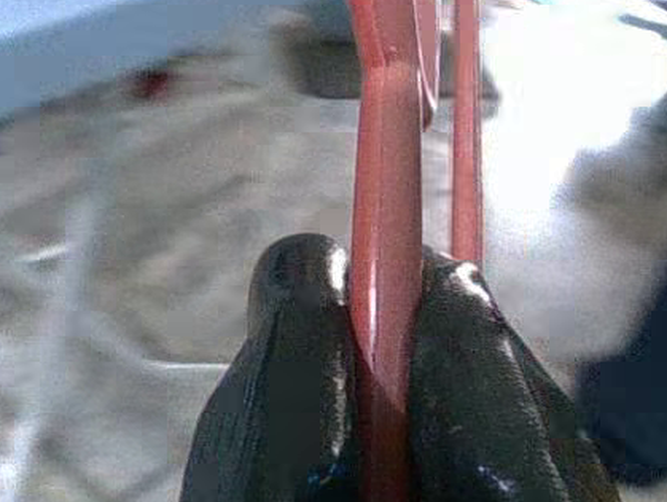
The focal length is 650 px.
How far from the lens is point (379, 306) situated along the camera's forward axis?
0.072 meters

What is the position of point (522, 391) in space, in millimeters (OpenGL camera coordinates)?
(18, -13, -61)

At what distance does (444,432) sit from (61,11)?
13.23 inches

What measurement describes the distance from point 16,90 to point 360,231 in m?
0.301

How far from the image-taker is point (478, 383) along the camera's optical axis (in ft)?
0.201

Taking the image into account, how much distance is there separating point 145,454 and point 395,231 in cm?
96.5

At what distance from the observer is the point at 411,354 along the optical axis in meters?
0.070

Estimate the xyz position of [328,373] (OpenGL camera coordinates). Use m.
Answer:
(-0.001, -0.012, -0.064)

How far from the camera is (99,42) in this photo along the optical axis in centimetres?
34.7

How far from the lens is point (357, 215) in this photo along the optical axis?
0.266 ft

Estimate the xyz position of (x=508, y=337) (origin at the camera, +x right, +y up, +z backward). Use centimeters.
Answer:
(1.8, -0.9, -6.7)

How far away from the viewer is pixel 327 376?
0.063 m

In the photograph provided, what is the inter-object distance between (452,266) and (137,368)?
87.7 centimetres

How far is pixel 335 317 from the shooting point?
0.234ft

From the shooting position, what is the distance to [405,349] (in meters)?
0.070

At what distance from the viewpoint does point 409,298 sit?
0.073 m
